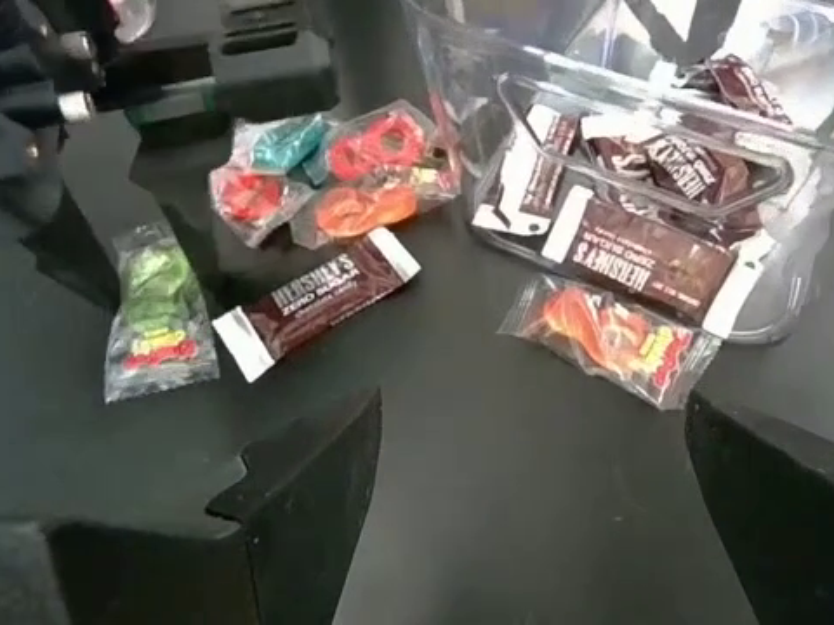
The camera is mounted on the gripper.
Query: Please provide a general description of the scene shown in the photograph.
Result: Individually wrapped sweets, including colourful gummy candies and brown-wrapped chocolate bars, are scattered on a dark surface. Several more chocolate bars are in a clear plastic container at the upper right. Dark gripper parts are visible in the lower corners, and other dark mechanical equipment appears at the upper left.
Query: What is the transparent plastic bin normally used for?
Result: It is normally used for holding and storing small items.
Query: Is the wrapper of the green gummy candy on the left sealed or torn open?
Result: The wrapper appears to be sealed.
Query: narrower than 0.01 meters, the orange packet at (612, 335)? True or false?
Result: false
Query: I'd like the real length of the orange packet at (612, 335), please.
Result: 0.074 meters or so.
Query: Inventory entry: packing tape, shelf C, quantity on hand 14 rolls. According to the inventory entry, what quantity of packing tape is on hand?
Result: 14 rolls
